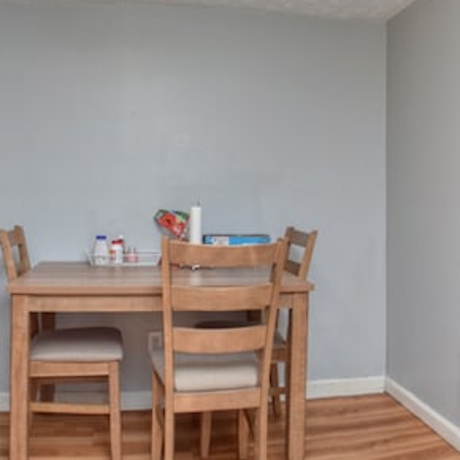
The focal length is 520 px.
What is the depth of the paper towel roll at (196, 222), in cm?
266.2
